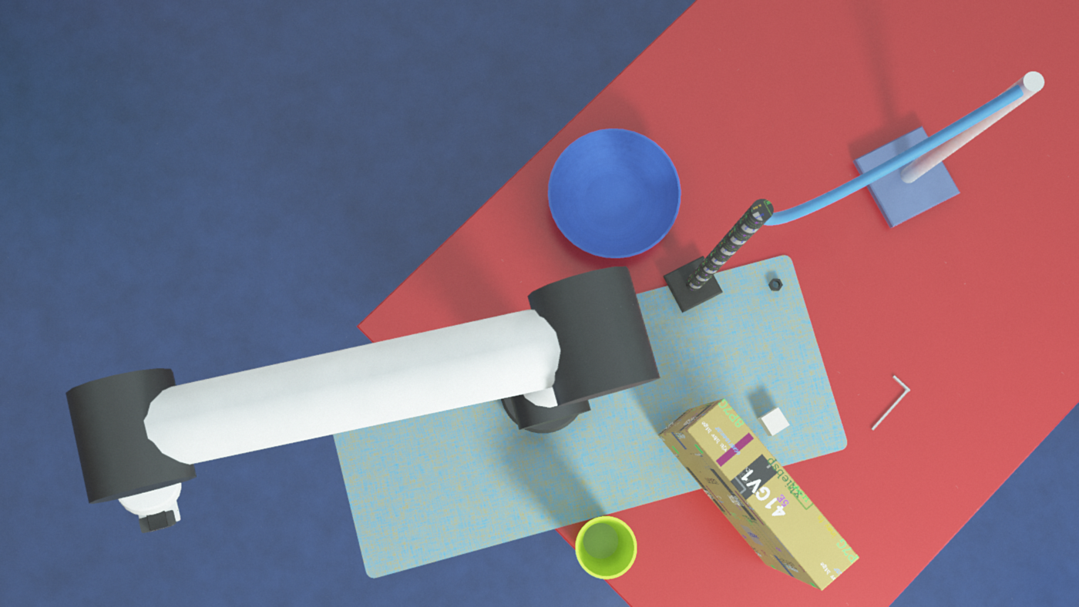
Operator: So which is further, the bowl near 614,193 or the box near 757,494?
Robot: The bowl
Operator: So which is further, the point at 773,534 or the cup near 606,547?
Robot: The cup near 606,547
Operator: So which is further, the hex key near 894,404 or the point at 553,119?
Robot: The point at 553,119
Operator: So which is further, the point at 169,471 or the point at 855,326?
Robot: The point at 855,326
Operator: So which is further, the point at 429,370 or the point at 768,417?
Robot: The point at 768,417
